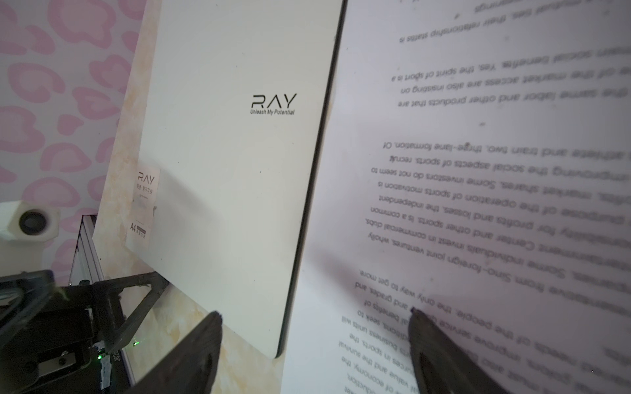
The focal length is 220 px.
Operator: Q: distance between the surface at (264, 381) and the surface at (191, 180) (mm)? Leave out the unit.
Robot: 169
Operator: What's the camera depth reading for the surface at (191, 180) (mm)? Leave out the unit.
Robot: 213
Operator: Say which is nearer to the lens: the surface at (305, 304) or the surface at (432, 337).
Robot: surface at (432, 337)
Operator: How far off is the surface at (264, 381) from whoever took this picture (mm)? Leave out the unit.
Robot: 145
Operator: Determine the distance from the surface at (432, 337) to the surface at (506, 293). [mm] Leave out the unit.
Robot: 34
